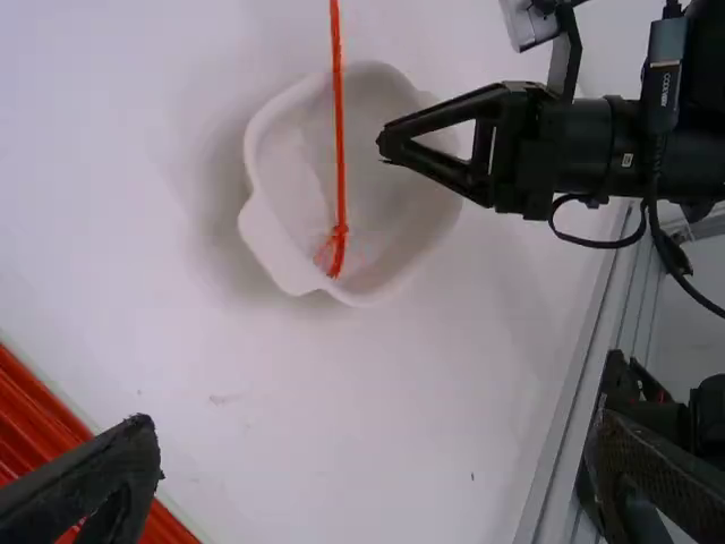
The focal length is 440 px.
Prompt: Left or right: where is the white bowl at (x=255, y=214) relative to the jaws?
(A) left
(B) right
Response: A

Prompt: From the fingertips, how far forward (along the gripper axis) is the white bowl at (x=255, y=214)?
(A) 0.33 m
(B) 0.16 m
(C) 0.11 m
(D) 0.23 m
Response: B

